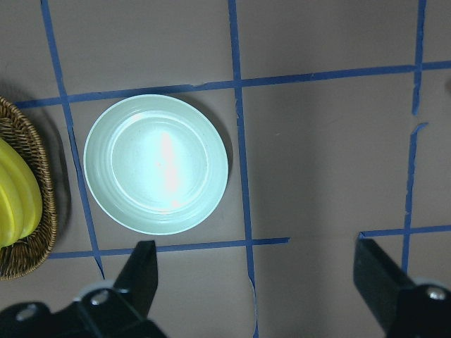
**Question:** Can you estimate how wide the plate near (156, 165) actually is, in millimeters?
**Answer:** I'd estimate 196 mm.

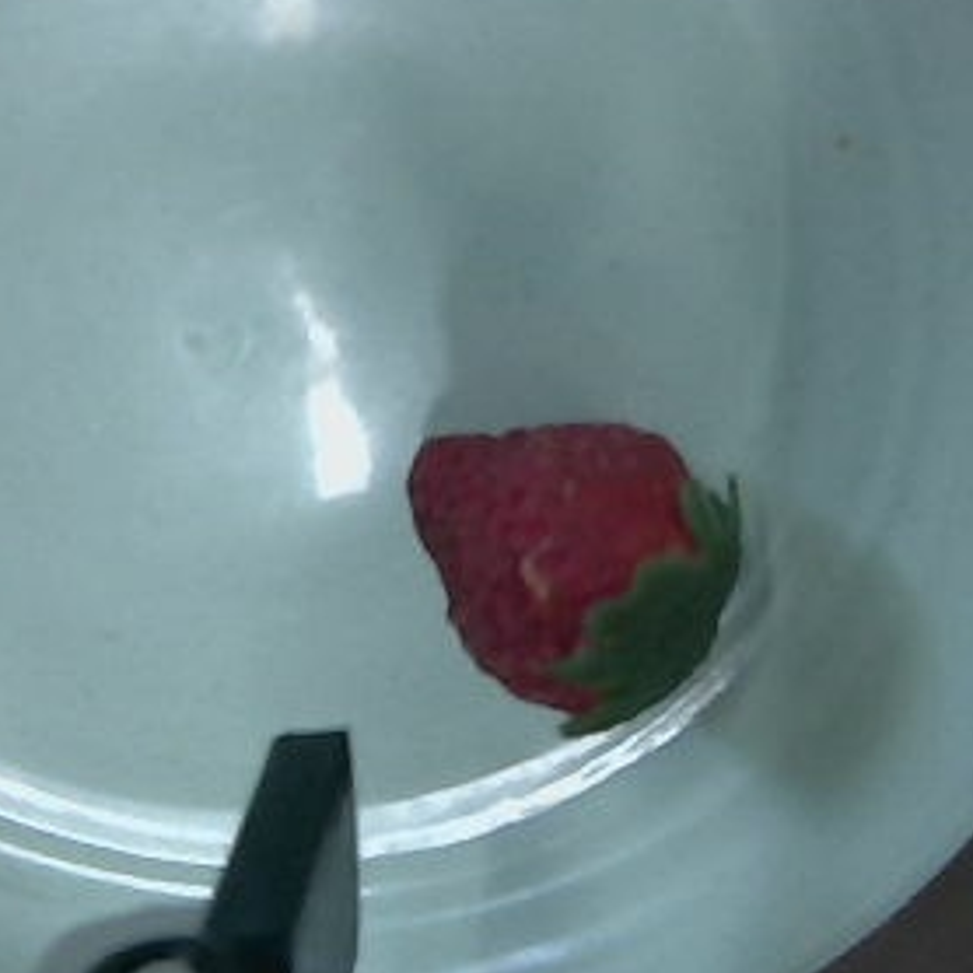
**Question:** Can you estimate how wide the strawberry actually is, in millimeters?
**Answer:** I'd estimate 31 mm.

